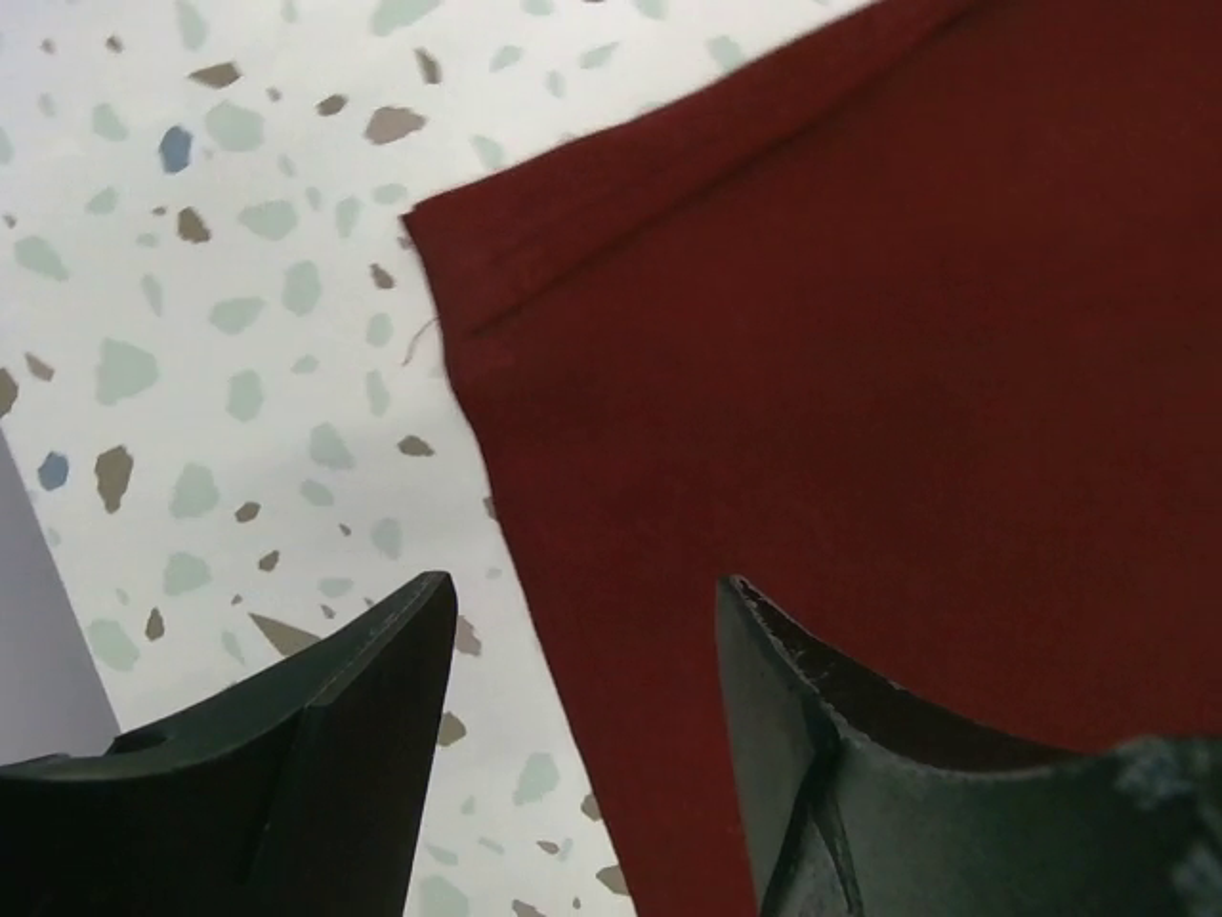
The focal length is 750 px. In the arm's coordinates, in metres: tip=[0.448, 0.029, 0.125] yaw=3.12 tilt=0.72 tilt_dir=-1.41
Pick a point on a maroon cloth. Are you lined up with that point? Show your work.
Maroon cloth: at (850, 333)
Where the gripper would land if lowered vertically: (645, 492)
Error right in the image ≈ 0.066 m
Error up in the image ≈ 0.054 m
Image right, in the arm's axes = (cos(yaw), sin(yaw)) = (cos(3.12), sin(3.12)) = (-1.000, 0.022)
Image up, in the arm's axes = (-sin(yaw), cos(yaw)) = (-0.022, -1.000)
Move = error right * image right + error up * image up = 0.066 * (-1.000, 0.022) + 0.054 * (-0.022, -1.000) = (-0.067, -0.053) m
Target = tip + move = (0.448, 0.029) + (-0.067, -0.053) = (0.381, -0.024) m
Length of the move = sqrt((-0.067)^2 + (-0.053)^2) = 0.085 m
Lined up (within 0.02 m)? 0.085 >= 0.02, so no
